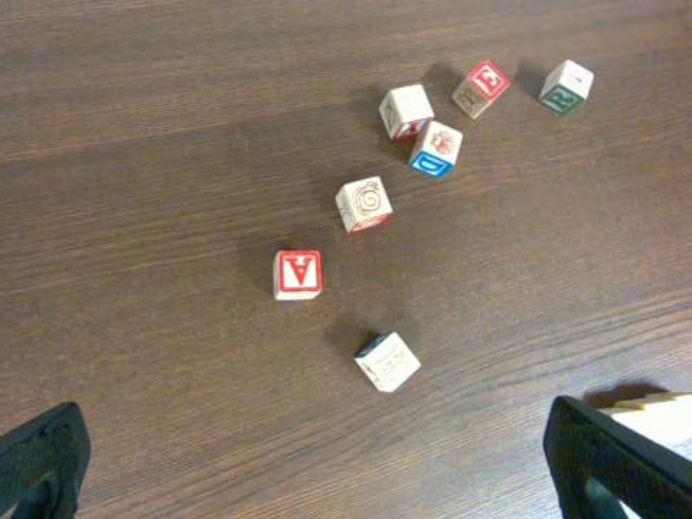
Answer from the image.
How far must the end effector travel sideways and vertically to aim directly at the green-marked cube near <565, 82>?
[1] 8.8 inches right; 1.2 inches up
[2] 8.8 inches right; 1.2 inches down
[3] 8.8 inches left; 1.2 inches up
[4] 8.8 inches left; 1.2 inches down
[1]
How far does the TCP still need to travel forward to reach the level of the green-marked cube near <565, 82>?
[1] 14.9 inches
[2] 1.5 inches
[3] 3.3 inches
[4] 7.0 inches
[1]
